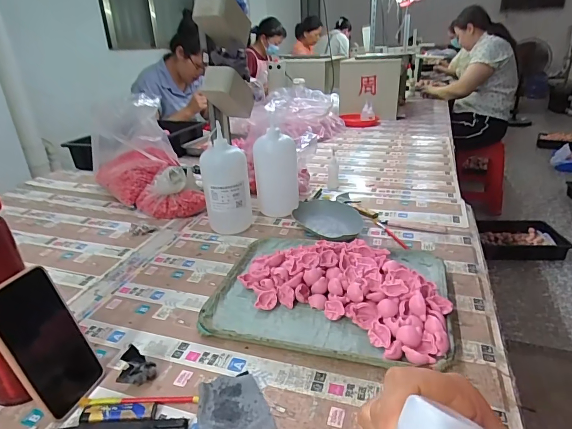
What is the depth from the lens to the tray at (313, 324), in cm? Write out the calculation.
Edge pixels: (198, 313), (453, 337)
Actual size across the line of sight ≈ 39.3 cm
Size in the image = √((453 − 198)² + (337 − 313)²) = 256 px
Focal length ≈ 370 px
Depth = focal length × actual size / size in the image = 370 × 39.3 / 256 = 56.8 cm
